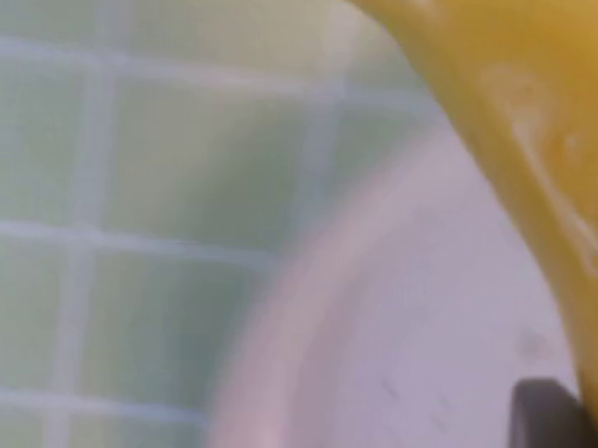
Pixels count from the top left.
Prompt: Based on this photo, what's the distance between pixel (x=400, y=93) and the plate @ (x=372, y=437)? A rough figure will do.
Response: 8 centimetres

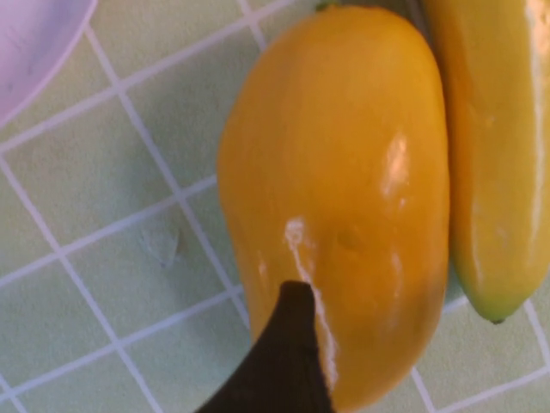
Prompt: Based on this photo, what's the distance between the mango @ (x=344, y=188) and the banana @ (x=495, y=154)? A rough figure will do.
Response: 5 centimetres

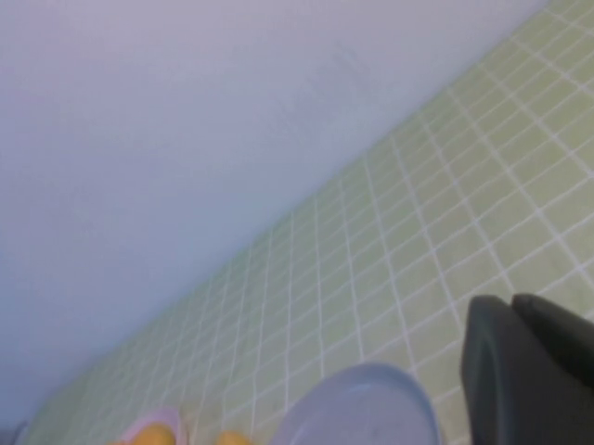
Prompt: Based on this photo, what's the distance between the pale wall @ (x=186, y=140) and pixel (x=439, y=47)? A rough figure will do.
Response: 37 centimetres

